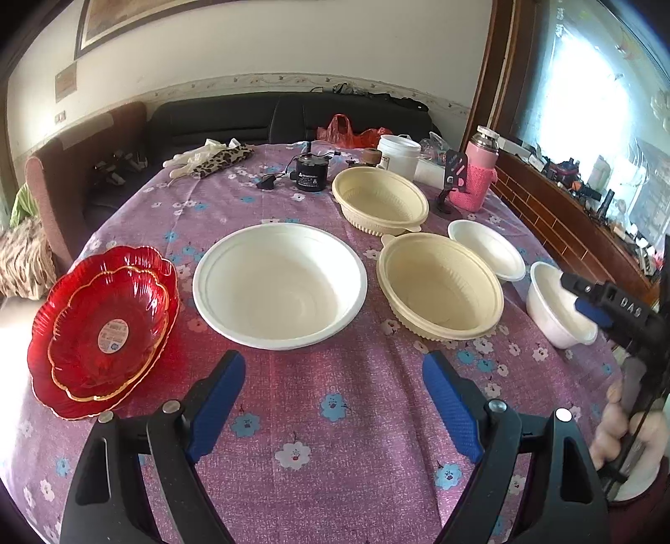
[request] Point to the tablecloth. Answer in JSON.
[reply] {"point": [335, 439]}
[request] Can you tell how far point x=239, y=282 is from the camera, in cm? Answer in JSON.
[reply] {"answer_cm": 25.0}
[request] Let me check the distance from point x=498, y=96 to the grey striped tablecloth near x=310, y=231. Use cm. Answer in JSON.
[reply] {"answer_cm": null}
